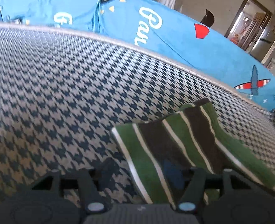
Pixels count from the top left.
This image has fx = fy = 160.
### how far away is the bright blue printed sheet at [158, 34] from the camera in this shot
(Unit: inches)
18 inches

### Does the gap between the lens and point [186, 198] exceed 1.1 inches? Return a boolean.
true

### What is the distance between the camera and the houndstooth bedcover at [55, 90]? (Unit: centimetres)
25 centimetres

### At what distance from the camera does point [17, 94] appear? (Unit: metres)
0.22 metres

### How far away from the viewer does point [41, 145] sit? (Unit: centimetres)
17 centimetres

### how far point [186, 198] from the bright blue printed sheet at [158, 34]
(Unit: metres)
0.49 metres

